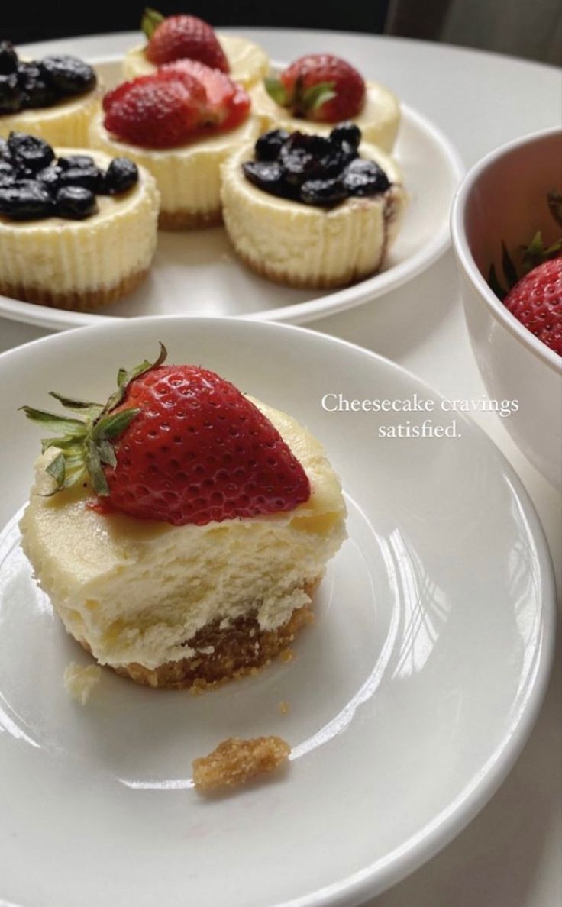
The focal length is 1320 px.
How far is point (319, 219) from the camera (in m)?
0.390
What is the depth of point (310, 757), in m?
0.254
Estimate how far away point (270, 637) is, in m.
0.276
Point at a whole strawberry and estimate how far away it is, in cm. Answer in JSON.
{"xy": [176, 448], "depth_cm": 25.3}
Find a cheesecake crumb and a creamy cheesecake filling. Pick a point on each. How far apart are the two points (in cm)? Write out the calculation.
Cheesecake crumb: at (238, 762), depth ≈ 25.1 cm
Creamy cheesecake filling: at (179, 564), depth ≈ 26.7 cm
Difference across the image ≈ 3.8 cm
Depth difference = 26.7 - 25.1 = 1.6 cm
Straight-line distance = √(difference across the image² + depth difference²) = √(3.8² + 1.6²) = 4.1 cm
